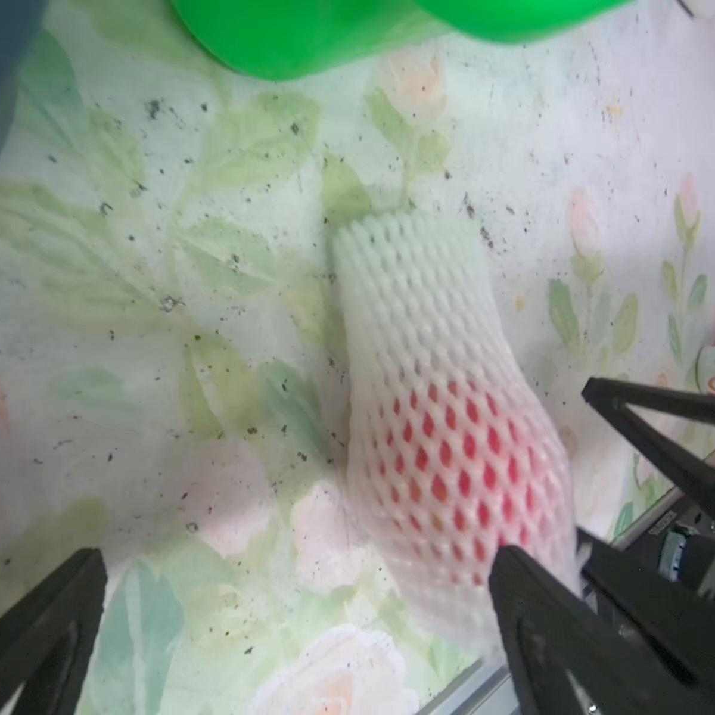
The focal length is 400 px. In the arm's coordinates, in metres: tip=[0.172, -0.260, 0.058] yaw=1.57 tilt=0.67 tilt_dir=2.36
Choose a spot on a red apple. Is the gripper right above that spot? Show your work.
Red apple: pixel (456, 445)
Spot straight below the gripper: (231, 499)
Gap right in the image ~ 0.063 m
Gap up in the image ~ 0.019 m
Image right, in the arm's axes = (cos(yaw), sin(yaw)) = (cos(1.57), sin(1.57)) = (0.001, 1.000)
Image up, in the arm's axes = (-sin(yaw), cos(yaw)) = (-1.000, 0.001)
Move = gap right * image right + gap up * image up = 0.063 * (0.001, 1.000) + 0.019 * (-1.000, 0.001) = (-0.019, 0.063) m
New position = tip + move = (0.172, -0.260) + (-0.019, 0.063) = (0.153, -0.197) m
Length of the move = sqrt((-0.019)**2 + 0.063**2) = 0.066 m
Lined up (within 0.02 m)? 0.066 >= 0.02, so no
